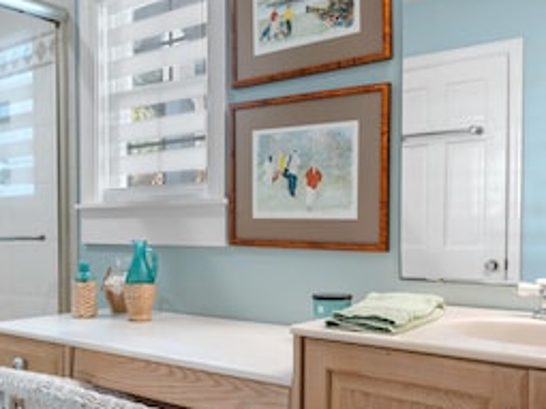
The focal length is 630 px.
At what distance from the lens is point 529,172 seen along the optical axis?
4.96 ft

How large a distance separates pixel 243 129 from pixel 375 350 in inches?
40.1

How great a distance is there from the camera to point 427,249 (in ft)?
5.45

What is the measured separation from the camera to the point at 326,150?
1842mm

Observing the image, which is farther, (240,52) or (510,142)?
(240,52)

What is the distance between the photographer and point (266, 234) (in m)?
1.96

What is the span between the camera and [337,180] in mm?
1823

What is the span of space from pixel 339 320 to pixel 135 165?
1.30 meters

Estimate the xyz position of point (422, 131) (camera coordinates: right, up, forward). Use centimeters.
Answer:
(38, 18, 168)

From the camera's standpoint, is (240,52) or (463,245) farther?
(240,52)

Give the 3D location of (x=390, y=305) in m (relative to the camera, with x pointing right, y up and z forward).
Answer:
(0.24, -0.22, 1.35)

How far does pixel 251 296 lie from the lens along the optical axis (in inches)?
79.5

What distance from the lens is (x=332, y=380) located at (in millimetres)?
1236

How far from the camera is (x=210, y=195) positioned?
6.84 feet

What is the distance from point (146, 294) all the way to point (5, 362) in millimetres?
505

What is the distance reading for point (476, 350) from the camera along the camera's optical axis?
1.06m

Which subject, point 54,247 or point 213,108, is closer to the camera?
point 213,108

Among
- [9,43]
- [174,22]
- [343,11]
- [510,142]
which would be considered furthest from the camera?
[9,43]

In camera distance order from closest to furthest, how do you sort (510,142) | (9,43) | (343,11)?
(510,142), (343,11), (9,43)

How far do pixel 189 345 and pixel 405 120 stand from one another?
32.3 inches

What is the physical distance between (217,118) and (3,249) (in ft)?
4.36

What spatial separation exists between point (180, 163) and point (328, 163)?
0.61 meters

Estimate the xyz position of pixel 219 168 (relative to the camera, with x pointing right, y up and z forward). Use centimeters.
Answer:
(-18, 12, 207)
